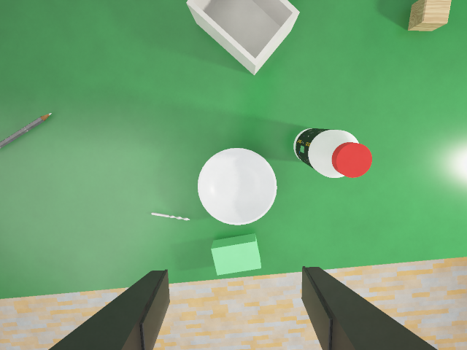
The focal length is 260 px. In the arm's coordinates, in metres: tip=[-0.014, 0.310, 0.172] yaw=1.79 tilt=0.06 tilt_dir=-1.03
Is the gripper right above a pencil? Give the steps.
Pencil: at (23, 130)
Where the gripper would land: (242, 173)
Gap right in the image ≈ -0.317 m
Gap up in the image ≈ 0.071 m
Image right, in the arm's axes = (cos(yaw), sin(yaw)) = (cos(1.79), sin(1.79)) = (-0.217, 0.976)
Image up, in the arm's axes = (-sin(yaw), cos(yaw)) = (-0.976, -0.217)
Move = gap right × image right + gap up × image up = -0.317 × (-0.217, 0.976) + 0.071 × (-0.976, -0.217) = (-0.001, -0.325) m
Goal = tip + move = (-0.014, 0.310) + (-0.001, -0.325) = (-0.015, -0.015) m
Distance to move = √((-0.001)² + (-0.325)²) = 0.325 m
Lined up (within 0.02 m)? 0.325 ≥ 0.02, so no
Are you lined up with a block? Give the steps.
Block: at (236, 254)
Where the gripper would land: (242, 173)
Gap right in the image ≈ -0.012 m
Gap up in the image ≈ -0.115 m
Image right, in the arm's axes = (cos(yaw), sin(yaw)) = (cos(1.79), sin(1.79)) = (-0.217, 0.976)
Image up, in the arm's axes = (-sin(yaw), cos(yaw)) = (-0.976, -0.217)
Move = gap right × image right + gap up × image up = -0.012 × (-0.217, 0.976) + (-0.115) × (-0.976, -0.217) = (0.115, 0.013) m
Goal = tip + move = (-0.014, 0.310) + (0.115, 0.013) = (0.101, 0.323) m
Distance to move = √(0.115² + 0.013²) = 0.116 m
Lined up (within 0.02 m)? 0.116 ≥ 0.02, so no
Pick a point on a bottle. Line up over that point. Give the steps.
Bottle: at (333, 152)
Where the gripper would land: (242, 173)
Gap right in the image ≈ 0.085 m
Gap up in the image ≈ 0.043 m
Image right, in the arm's axes = (cos(yaw), sin(yaw)) = (cos(1.79), sin(1.79)) = (-0.217, 0.976)
Image up, in the arm's axes = (-sin(yaw), cos(yaw)) = (-0.976, -0.217)
Move = gap right × image right + gap up × image up = 0.085 × (-0.217, 0.976) + 0.043 × (-0.976, -0.217) = (-0.060, 0.074) m
Goal = tip + move = (-0.014, 0.310) + (-0.060, 0.074) = (-0.074, 0.384) m
Distance to move = √((-0.060)² + 0.074²) = 0.095 m
Lined up to begin with (within 0.02 m)? 0.095 ≥ 0.02, so no
